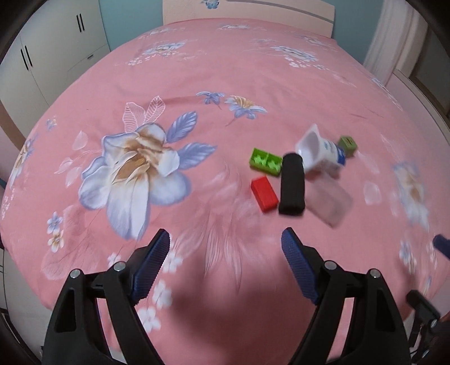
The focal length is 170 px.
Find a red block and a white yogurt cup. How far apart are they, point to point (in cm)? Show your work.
Red block: at (263, 193), depth ≈ 20.5 cm
White yogurt cup: at (321, 153), depth ≈ 20.4 cm
Gap in the image plane ≈ 9.8 cm
Depth gap = 20.5 - 20.4 = 0.1 cm
Total distance = √(gap in the image plane² + depth gap²) = √(9.8² + 0.1²) = 9.8 cm
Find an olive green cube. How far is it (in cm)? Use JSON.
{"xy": [348, 145], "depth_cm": 24.4}
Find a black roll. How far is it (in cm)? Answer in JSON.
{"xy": [292, 184], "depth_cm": 20.1}
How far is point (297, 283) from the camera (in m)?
0.155
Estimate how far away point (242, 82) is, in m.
0.357
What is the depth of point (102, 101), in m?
0.334
